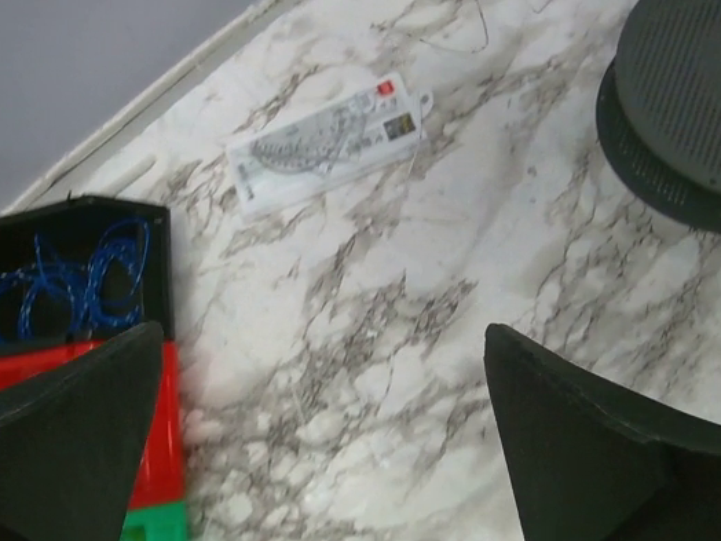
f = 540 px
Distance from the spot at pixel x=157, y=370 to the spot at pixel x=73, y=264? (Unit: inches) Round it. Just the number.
16

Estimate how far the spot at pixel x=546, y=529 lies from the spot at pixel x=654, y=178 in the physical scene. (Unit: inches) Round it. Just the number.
15

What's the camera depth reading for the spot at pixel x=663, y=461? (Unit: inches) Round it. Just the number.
3

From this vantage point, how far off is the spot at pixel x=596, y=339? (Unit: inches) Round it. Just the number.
16

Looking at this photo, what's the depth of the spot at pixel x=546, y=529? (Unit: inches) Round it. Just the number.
4

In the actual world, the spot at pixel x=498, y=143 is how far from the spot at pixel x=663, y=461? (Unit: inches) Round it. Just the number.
16

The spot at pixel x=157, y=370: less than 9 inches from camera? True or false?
true

